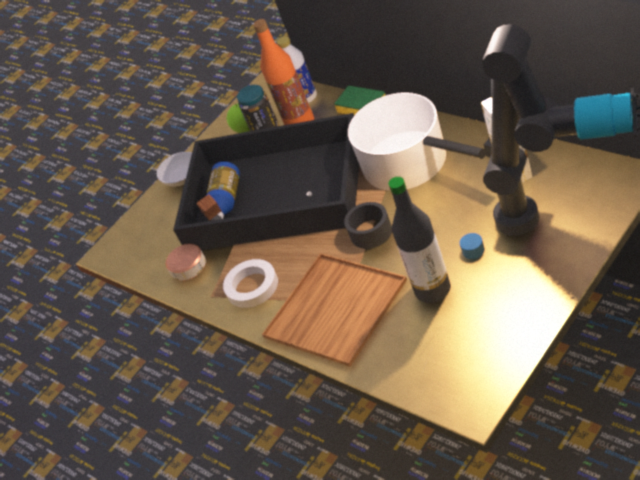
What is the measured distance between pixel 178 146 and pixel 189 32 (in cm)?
70.5

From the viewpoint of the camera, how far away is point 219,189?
8.134 feet

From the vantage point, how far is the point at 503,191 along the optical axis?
212.5cm

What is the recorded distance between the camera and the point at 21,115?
166.95 inches

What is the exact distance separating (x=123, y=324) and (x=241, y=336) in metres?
1.108

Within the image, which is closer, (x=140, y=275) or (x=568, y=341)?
(x=140, y=275)

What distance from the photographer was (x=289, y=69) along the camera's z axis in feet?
8.334

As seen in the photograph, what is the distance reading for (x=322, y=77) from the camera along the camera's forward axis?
9.776 ft

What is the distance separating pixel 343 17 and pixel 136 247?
30.86 inches

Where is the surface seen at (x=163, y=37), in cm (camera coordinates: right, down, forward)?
(-62.7, -81.1, 432.8)

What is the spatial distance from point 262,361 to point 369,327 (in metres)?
0.899

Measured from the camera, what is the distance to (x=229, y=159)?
104.03 inches

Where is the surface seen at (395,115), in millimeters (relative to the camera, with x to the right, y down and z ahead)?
(174, -287, 2491)

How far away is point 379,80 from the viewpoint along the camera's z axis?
2.830m

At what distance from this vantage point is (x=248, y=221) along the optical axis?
237.7 centimetres

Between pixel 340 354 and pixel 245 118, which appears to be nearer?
pixel 340 354
